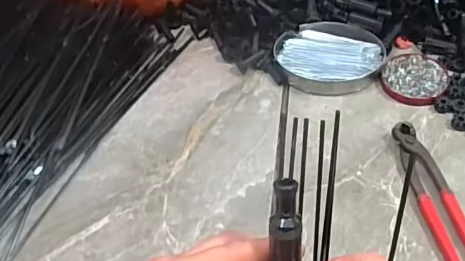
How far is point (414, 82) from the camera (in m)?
0.602
